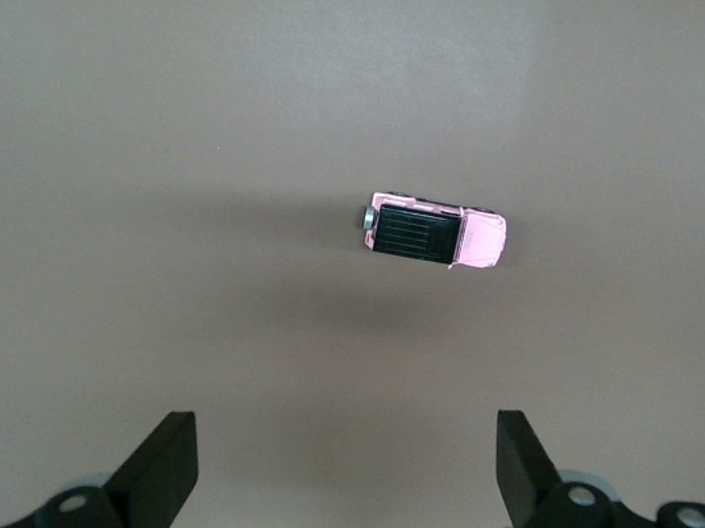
Q1. Where does the pink jeep toy lie vertically with respect to the gripper's line of approach, according to the wrist camera, in millimeters? Number only. Use signs: + is down.
A1. -41

Q2. In the direction the gripper is pointing, how far off is the pink jeep toy, in millimeters? Number only.
A2. 272

Q3. How far should you strafe to line up with the pink jeep toy, in millimeters? Number only. Use signs: + is left.
A3. -32

